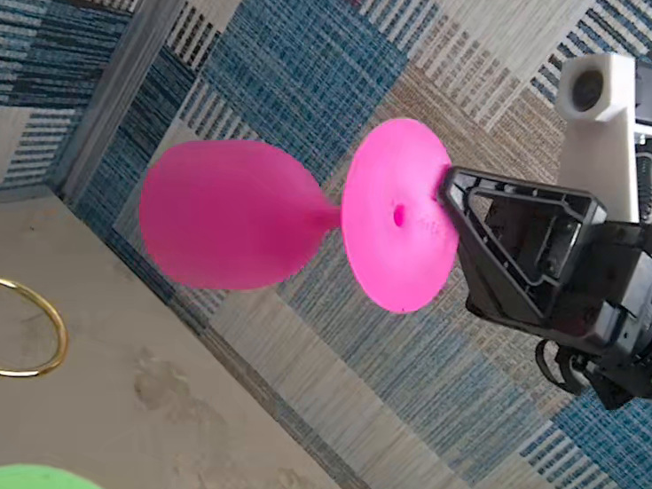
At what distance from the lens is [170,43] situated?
819mm

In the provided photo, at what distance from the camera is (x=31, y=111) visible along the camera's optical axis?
77.0 centimetres

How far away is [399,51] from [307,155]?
167 millimetres

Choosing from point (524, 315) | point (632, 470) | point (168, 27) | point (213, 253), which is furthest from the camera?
point (168, 27)

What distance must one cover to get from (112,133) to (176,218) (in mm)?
607

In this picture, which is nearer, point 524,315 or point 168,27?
point 524,315

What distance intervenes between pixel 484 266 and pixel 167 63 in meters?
0.658

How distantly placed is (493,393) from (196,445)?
0.368 m

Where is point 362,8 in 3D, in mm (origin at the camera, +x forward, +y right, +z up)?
(718, 44, 257)

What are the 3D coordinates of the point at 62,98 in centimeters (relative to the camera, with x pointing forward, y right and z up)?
(79.7, -33.5, 17.2)

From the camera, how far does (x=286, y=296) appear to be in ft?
2.708

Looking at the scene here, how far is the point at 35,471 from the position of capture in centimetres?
19.1

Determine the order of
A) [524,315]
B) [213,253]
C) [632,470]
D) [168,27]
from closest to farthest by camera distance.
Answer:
1. [524,315]
2. [213,253]
3. [632,470]
4. [168,27]

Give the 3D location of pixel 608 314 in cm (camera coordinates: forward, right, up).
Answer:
(26.2, 12.9, -3.0)

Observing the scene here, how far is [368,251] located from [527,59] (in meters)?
0.506

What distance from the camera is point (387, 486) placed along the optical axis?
819 millimetres

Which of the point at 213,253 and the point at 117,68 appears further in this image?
the point at 117,68

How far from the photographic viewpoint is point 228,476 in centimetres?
66.6

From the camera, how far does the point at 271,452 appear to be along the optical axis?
2.409 ft

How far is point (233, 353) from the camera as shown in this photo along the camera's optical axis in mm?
875

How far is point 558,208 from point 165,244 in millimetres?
207

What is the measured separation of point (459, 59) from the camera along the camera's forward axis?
686 millimetres

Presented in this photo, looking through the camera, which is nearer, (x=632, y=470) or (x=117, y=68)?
(x=632, y=470)
